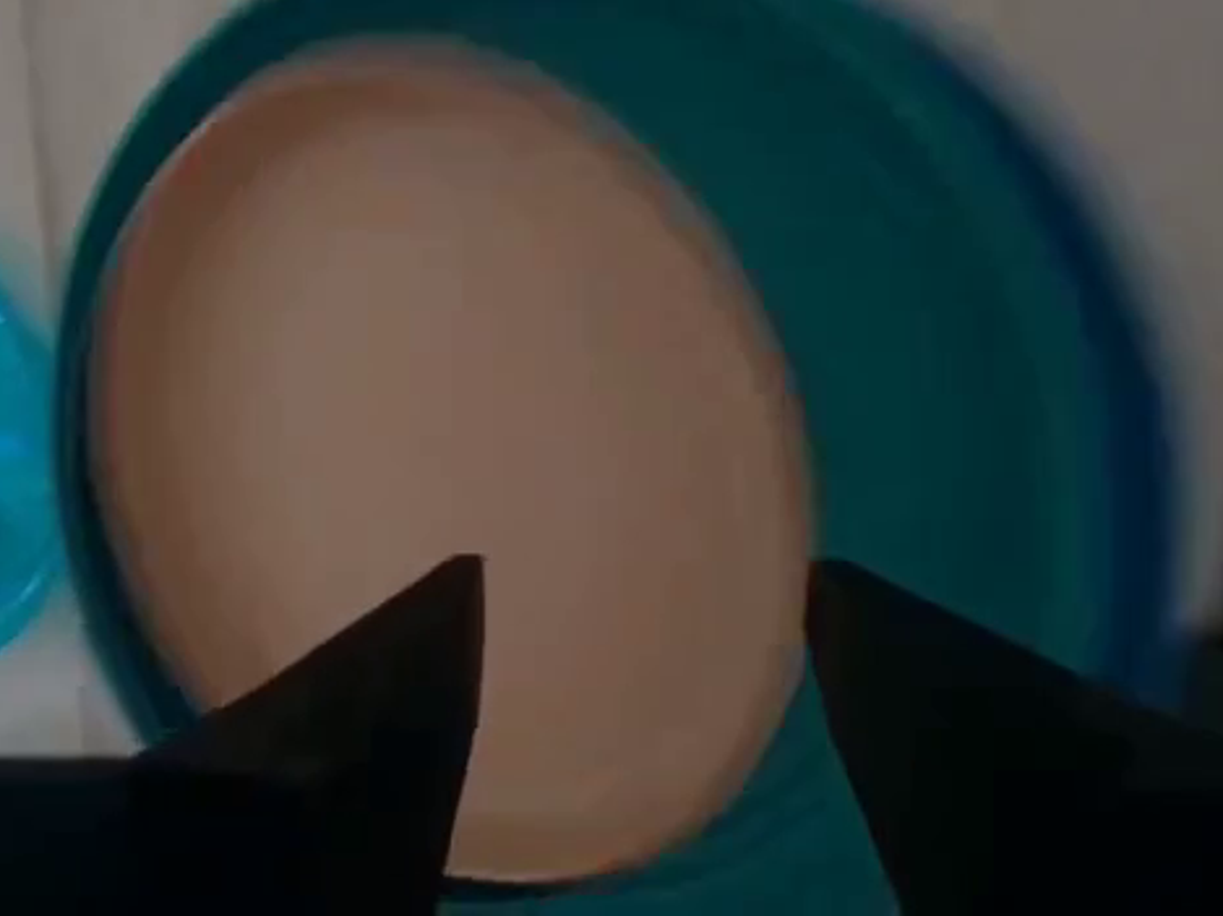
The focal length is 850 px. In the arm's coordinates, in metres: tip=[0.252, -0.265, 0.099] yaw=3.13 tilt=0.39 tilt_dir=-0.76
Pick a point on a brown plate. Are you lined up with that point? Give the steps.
Brown plate: at (447, 369)
Where the gripper would land: (736, 511)
Error right in the picture ~ -0.072 m
Error up in the picture ~ 0.031 m
Picture right, in the arm's axes = (cos(yaw), sin(yaw)) = (cos(3.13), sin(3.13)) = (-1.000, 0.012)
Picture up, in the arm's axes = (-sin(yaw), cos(yaw)) = (-0.012, -1.000)
Move = error right * picture right + error up * picture up = -0.072 * (-1.000, 0.012) + 0.031 * (-0.012, -1.000) = (0.072, -0.032) m
Goal = tip + move = (0.252, -0.265) + (0.072, -0.032) = (0.324, -0.297) m
Distance to move = sqrt(0.072**2 + (-0.032)**2) = 0.079 m
Lined up (within 0.02 m)? 0.079 >= 0.02, so no
